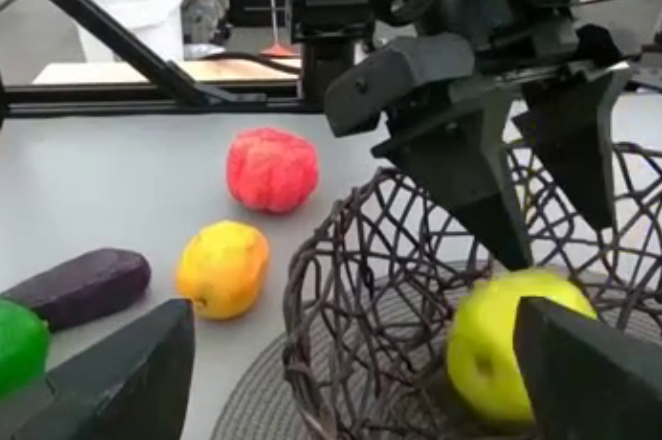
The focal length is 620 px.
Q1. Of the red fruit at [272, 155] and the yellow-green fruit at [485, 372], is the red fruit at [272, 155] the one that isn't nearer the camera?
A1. Yes

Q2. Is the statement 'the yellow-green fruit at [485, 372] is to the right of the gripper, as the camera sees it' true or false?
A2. True

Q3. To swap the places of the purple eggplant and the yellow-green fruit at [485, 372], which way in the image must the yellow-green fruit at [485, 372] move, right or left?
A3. Left

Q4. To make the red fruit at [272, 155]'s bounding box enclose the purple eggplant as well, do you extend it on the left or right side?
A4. Left

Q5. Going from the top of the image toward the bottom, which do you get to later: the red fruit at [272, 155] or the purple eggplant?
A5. The purple eggplant

